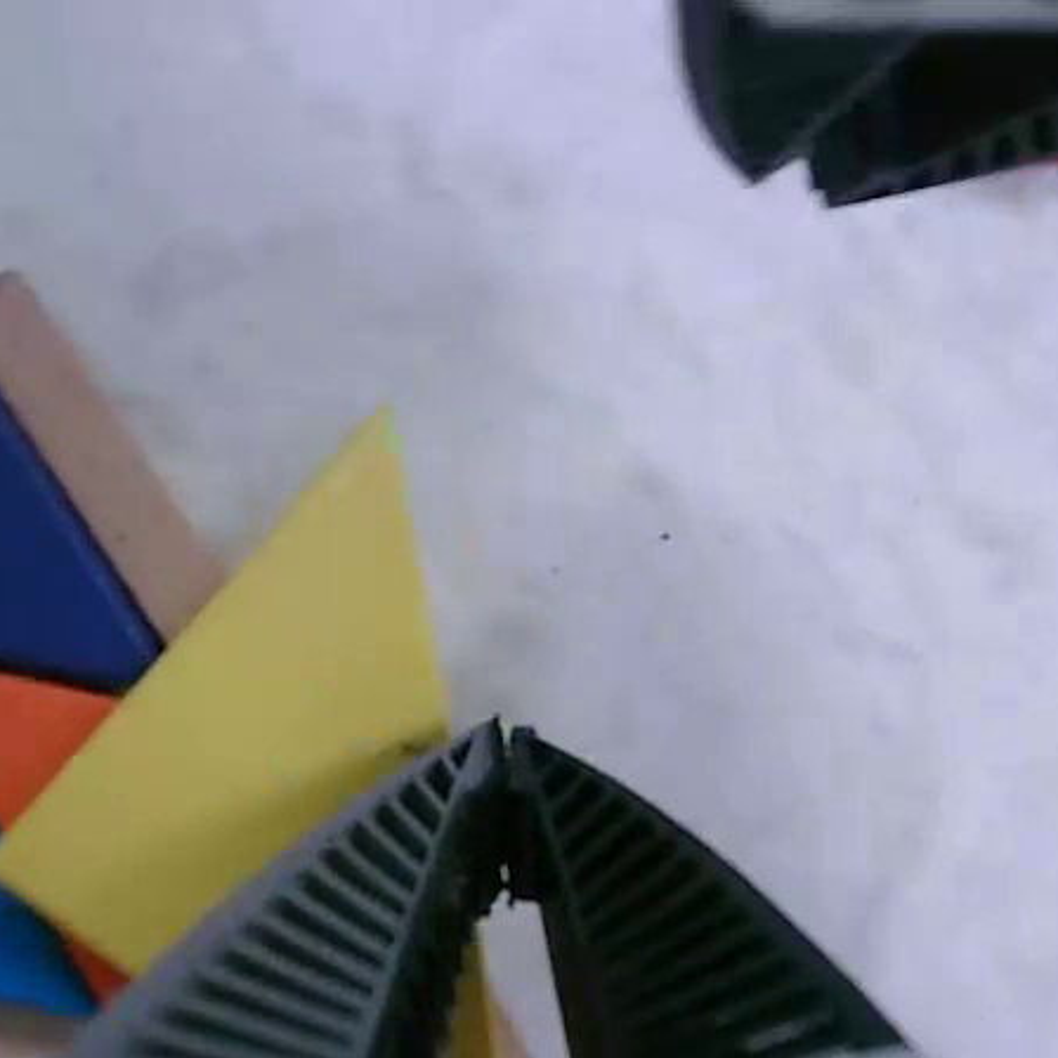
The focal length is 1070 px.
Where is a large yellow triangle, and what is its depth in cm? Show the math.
Location: (298, 686)
Endpoints: (88, 942), (416, 564)
Size in pixels = √((416 - 88)² + (942 - 564)²) = 500 px
Physical size ≈ 5.6 cm
Depth = focal length · physical size / size in pixels = 1070 · 5.6 / 500 = 12.0 cm
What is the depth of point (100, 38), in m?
0.146
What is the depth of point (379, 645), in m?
0.135
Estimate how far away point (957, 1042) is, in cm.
14.5
